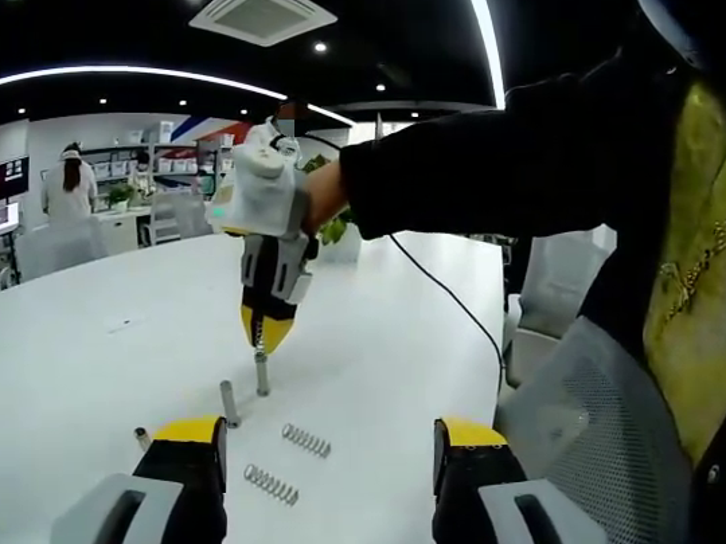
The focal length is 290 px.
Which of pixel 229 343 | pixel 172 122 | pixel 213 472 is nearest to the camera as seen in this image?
pixel 213 472

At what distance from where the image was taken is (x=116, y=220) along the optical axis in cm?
190.7

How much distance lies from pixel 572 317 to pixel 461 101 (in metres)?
4.075

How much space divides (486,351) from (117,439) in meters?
0.557

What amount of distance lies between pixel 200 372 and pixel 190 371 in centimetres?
1.7

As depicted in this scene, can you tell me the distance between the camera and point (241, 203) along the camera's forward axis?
0.652 ft

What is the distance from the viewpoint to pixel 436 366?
0.409 metres

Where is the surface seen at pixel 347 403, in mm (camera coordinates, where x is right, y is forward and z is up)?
(-16, 313, -156)

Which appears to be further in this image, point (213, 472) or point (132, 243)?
point (132, 243)

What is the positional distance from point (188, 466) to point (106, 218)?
3.134 m

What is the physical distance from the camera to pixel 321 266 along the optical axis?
841 mm

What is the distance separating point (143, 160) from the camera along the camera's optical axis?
11.897ft

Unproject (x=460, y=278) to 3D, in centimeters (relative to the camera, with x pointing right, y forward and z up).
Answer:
(31.9, 89.2, -1.9)

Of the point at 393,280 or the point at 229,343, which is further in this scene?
the point at 393,280

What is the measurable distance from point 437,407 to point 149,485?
1.094ft

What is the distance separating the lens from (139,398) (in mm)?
238

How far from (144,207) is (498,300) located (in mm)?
3633

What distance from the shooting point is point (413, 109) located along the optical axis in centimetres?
468.8

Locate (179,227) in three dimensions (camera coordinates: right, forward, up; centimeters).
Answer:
(-152.6, 201.7, 40.0)

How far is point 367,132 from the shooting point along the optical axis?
5322 millimetres

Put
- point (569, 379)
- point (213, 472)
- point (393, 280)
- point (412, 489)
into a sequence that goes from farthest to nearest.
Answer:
point (393, 280), point (569, 379), point (412, 489), point (213, 472)

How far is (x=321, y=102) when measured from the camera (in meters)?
4.638
